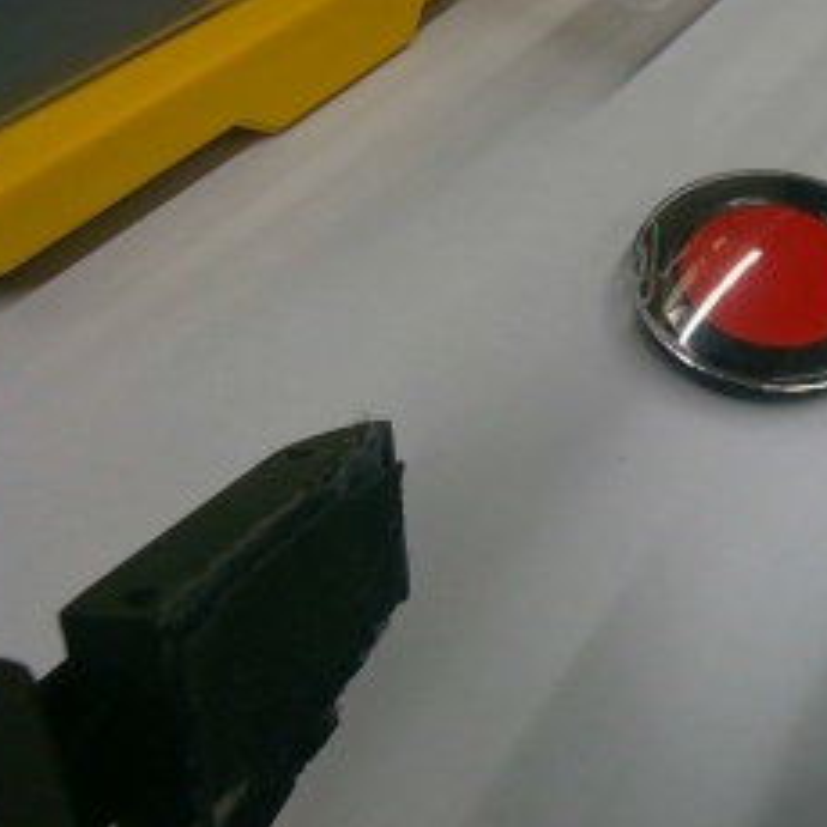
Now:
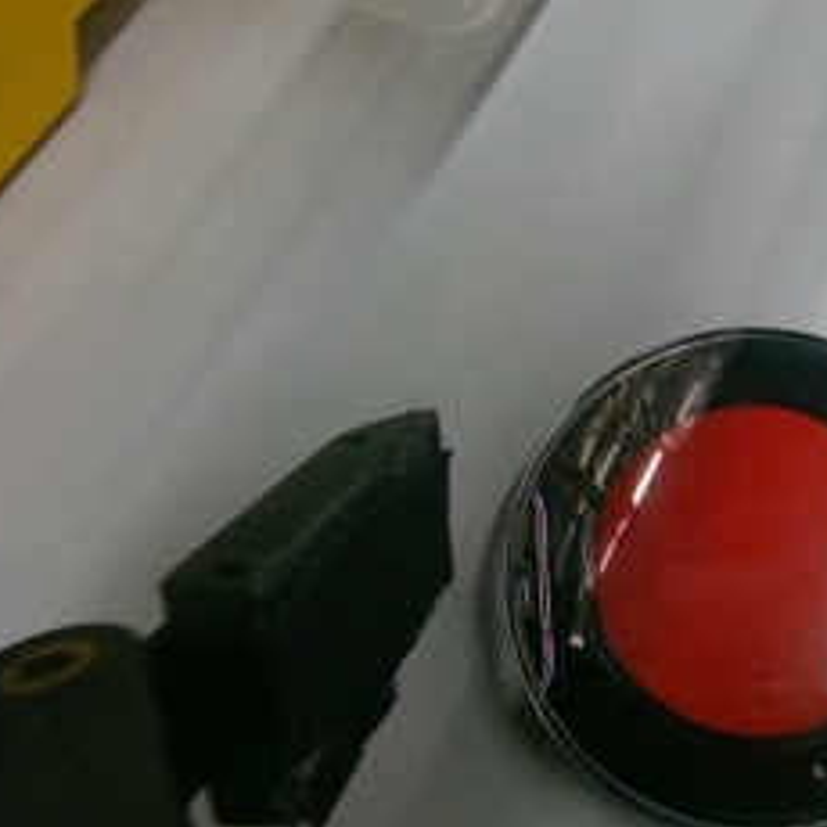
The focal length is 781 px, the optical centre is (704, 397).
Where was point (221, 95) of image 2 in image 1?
[491, 50]
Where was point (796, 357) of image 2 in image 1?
[809, 188]
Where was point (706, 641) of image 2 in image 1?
[743, 303]
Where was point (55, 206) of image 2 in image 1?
[394, 87]
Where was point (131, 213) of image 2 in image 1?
[435, 96]
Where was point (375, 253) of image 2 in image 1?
[571, 131]
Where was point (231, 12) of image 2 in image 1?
[501, 15]
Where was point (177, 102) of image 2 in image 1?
[466, 50]
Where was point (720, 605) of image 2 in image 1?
[753, 289]
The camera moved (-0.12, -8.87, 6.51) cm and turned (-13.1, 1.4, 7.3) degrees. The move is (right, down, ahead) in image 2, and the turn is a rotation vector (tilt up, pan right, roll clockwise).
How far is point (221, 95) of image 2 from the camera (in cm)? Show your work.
Same point in image 1: (491, 50)
Lens distortion: small
Without the rotation = (491, 50) rotated by (13.1, -1.4, -7.3) degrees = (377, -158)
Shift in y = -158 - 95 = -253 px
Pixels from centre = -158 - 397 = -555 px
Depth = (focal length * move down - pixels from centre * move ahead) / shift = (781 * (-8.87) - (-555) * 6.51) / (-253) = (-6927.47 - (-3613.05)) / (-253) = -3314.42 / (-253) = 13.1 cm
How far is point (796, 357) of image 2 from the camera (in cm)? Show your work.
Same point in image 1: (809, 188)
Lens distortion: small
Without the rotation = (809, 188) rotated by (13.1, -1.4, -7.3) degrees = (757, -30)
Shift in y = -30 - 357 = -387 px
Pixels from centre = -30 - 397 = -427 px
Depth = (focal length * move down - pixels from centre * move ahead) / shift = (781 * (-8.87) - (-427) * 6.51) / (-387) = (-6927.47 - (-2779.77)) / (-387) = -4147.7 / (-387) = 10.7 cm
